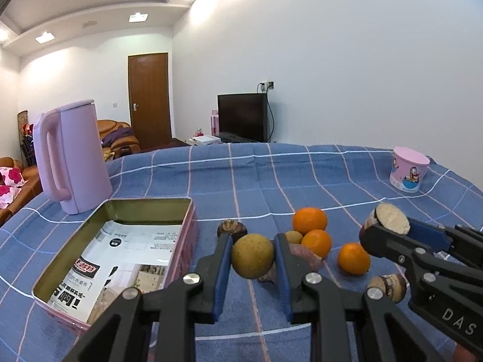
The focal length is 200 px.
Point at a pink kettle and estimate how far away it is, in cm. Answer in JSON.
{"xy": [77, 161], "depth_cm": 27.7}
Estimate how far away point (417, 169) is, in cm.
34.7
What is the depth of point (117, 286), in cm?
17.0
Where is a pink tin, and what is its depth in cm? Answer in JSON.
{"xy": [409, 167], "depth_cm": 35.8}
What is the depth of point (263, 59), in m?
1.603
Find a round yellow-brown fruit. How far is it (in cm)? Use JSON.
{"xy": [253, 252], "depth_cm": 10.5}
